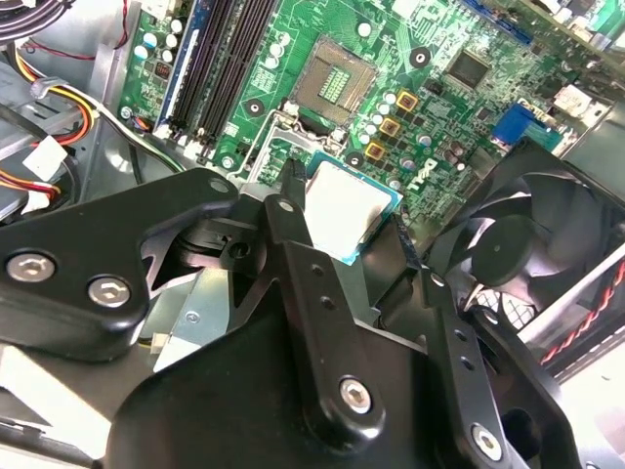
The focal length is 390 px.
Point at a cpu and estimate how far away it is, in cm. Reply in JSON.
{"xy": [345, 206], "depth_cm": 14.9}
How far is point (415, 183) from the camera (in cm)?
27.4
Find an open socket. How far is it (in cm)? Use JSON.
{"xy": [337, 84], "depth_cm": 23.9}
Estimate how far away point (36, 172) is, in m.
0.19
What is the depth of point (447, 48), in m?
0.23
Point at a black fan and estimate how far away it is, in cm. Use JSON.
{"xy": [517, 254], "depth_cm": 17.3}
